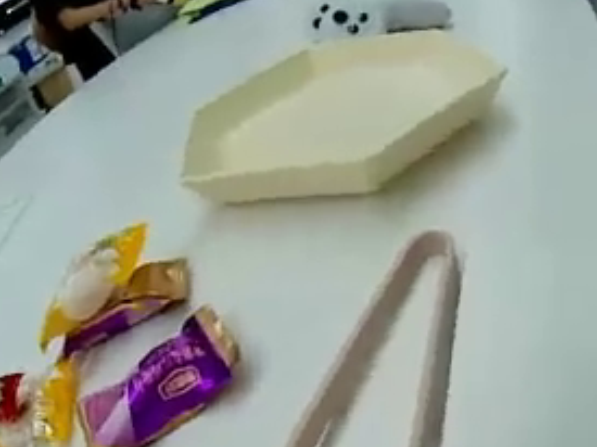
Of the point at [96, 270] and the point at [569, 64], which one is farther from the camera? The point at [569, 64]
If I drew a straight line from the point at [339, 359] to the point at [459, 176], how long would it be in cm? 11.9 cm
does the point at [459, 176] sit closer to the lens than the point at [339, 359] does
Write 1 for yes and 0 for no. 0
